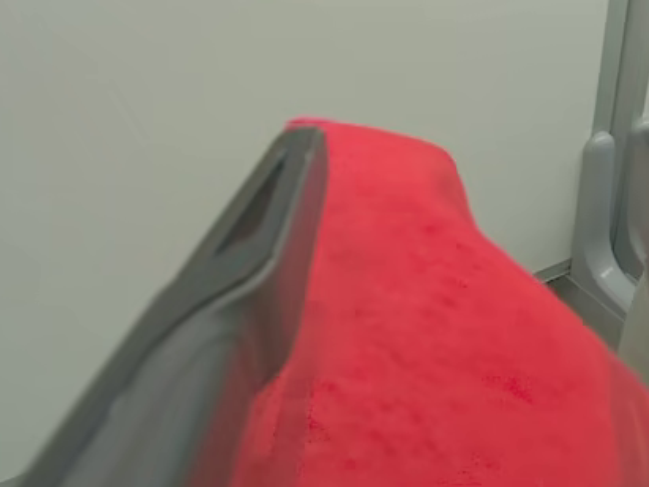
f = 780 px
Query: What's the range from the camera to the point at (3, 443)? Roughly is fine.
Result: Relative to the camera, the point at (3, 443) sits at a depth of 25 inches.
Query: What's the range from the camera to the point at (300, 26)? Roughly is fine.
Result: Relative to the camera, the point at (300, 26) sits at a depth of 22 inches.
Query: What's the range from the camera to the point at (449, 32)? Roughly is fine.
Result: Relative to the camera, the point at (449, 32) sits at a depth of 24 inches.
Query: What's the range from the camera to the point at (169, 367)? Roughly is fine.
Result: Relative to the camera, the point at (169, 367) sits at a depth of 3 inches.
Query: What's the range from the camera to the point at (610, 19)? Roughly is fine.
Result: Relative to the camera, the point at (610, 19) sits at a depth of 27 inches.
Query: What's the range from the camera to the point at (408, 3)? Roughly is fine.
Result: Relative to the camera, the point at (408, 3) sits at a depth of 23 inches.
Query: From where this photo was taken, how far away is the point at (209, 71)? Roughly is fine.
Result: In this image, the depth of the point at (209, 71) is roughly 22 inches.
